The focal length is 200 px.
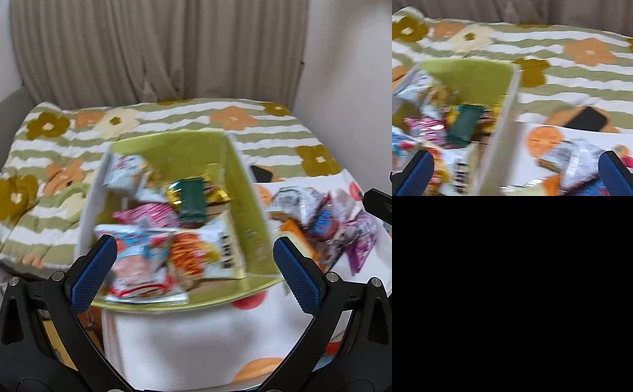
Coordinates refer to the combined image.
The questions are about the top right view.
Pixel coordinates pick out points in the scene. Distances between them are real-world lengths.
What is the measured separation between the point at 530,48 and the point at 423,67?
0.694 metres

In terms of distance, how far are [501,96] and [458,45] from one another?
0.754 meters

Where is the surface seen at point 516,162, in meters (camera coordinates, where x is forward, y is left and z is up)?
(0.373, -0.008, -0.127)

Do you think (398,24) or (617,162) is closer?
(617,162)

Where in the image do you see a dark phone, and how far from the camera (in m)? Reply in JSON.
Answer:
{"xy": [587, 119], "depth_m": 0.672}

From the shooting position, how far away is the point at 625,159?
13.73 inches

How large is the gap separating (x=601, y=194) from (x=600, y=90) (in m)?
0.611

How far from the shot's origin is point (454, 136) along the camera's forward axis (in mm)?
353

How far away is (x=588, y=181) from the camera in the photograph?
10.57 inches

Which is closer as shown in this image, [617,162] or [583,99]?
[617,162]

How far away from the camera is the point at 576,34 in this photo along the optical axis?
108.3 centimetres

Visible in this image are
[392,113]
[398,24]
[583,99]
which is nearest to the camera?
[392,113]

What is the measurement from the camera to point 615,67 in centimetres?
87.4

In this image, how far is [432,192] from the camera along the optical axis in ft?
0.944

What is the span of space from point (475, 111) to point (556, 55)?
0.693 meters

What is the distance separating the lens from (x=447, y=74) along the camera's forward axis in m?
0.442

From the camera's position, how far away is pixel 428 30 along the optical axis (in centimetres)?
116.6

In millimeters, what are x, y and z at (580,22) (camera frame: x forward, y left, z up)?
(1239, -470, 523)
